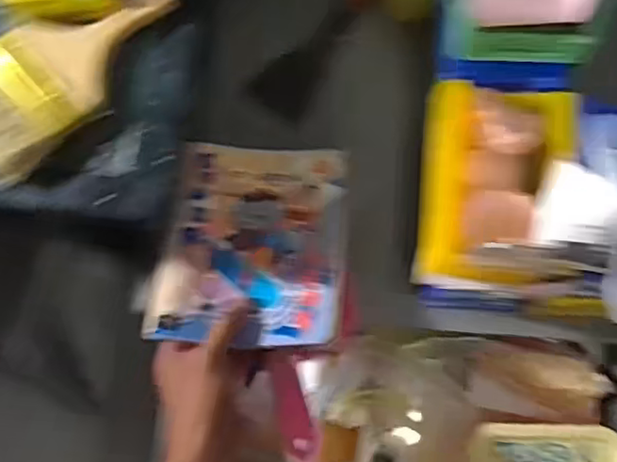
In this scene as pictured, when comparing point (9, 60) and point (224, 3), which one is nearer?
point (9, 60)

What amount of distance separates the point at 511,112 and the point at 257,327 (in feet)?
0.945

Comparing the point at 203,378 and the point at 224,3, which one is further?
the point at 224,3

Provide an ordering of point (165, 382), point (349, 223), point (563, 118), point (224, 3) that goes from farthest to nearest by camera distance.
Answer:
point (224, 3) → point (349, 223) → point (165, 382) → point (563, 118)

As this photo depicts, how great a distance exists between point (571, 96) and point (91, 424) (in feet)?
3.697

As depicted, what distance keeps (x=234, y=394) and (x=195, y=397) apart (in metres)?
0.032

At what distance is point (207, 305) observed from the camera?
1.880 ft

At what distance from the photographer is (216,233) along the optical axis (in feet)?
1.952

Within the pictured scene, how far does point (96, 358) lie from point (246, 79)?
0.720m

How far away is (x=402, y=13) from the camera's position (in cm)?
64.5

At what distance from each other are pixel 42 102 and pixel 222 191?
0.608 ft

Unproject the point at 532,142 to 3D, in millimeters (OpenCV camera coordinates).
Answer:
(178, -70, 468)

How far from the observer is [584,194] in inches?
18.09

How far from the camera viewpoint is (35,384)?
3.984 ft

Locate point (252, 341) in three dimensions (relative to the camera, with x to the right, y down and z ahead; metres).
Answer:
(-0.046, 0.095, 0.548)

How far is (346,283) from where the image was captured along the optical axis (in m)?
0.580

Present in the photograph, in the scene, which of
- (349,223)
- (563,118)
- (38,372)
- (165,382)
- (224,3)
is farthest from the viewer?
(38,372)

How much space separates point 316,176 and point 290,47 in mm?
214

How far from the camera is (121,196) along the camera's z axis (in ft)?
1.615

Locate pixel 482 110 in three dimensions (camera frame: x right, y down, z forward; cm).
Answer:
(14.7, -10.1, 49.8)

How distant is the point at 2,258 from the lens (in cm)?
108.0

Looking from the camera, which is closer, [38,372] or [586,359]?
[586,359]

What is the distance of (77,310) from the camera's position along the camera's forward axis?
3.809 feet
